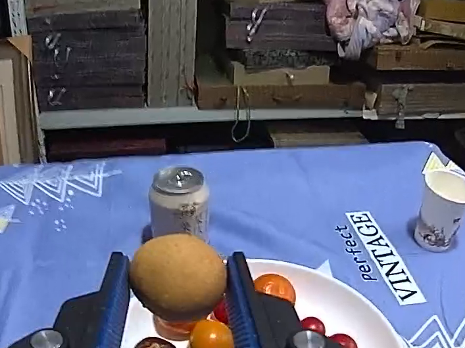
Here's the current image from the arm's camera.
Suppose the image is cut in two down the middle and only the right piece is saved. Is the paper cup in the saved piece?
Answer: yes
Sweeping your eyes left to right across the picture, which one do you see second, the round tan fruit at (179, 276) or the paper cup?
Answer: the paper cup
In a selfie-style mirrored version of this photo, is the white plate at (352, 312) on the left side?
Answer: yes
Flicking between left and right images of a stereo camera here, which would appear to jump less: the round tan fruit at (179, 276) or the paper cup?
Answer: the paper cup
